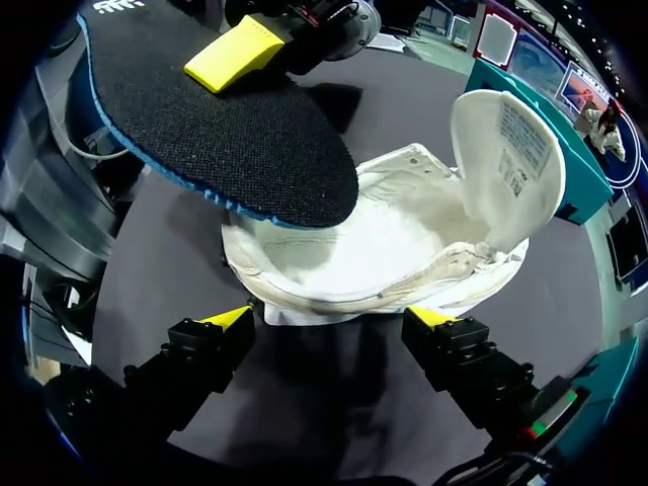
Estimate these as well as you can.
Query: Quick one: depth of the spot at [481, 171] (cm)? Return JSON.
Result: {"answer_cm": 10.7}
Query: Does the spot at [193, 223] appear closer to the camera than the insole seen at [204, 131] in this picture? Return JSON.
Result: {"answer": false}
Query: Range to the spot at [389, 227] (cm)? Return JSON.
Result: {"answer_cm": 17.7}
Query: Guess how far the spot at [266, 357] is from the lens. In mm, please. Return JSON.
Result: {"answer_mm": 158}
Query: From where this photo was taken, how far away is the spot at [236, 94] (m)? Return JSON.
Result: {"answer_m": 0.069}
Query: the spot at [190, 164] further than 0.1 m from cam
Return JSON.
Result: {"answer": false}
